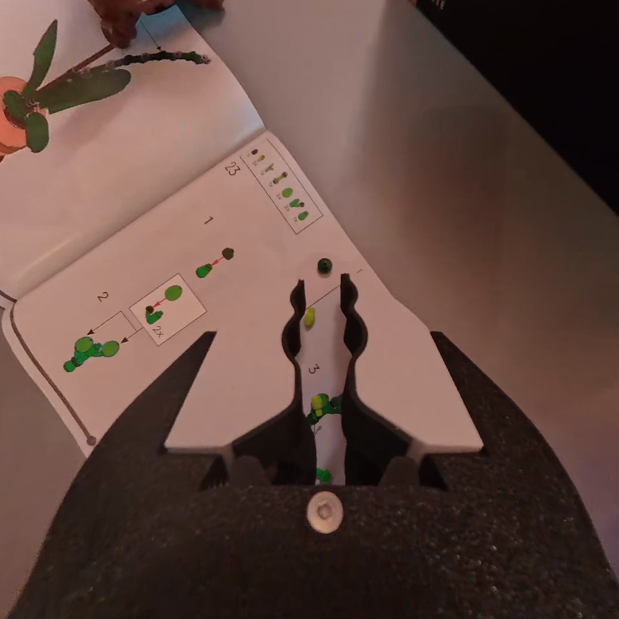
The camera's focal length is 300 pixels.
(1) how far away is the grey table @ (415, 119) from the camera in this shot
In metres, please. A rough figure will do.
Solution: 0.16
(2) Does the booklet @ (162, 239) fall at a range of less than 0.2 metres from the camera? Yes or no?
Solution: yes
